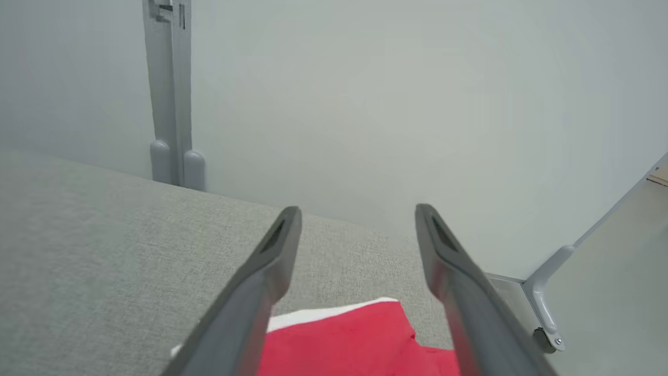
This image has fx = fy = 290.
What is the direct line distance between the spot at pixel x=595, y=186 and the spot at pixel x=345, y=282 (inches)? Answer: 26.4 in
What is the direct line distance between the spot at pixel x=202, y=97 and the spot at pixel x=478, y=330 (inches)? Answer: 23.4 in
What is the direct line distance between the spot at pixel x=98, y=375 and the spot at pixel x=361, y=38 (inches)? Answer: 19.9 in
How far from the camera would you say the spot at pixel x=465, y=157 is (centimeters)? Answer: 58.7 cm
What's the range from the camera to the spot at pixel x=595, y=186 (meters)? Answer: 0.609 m
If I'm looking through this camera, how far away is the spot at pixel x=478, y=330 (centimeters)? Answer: 6.3 cm
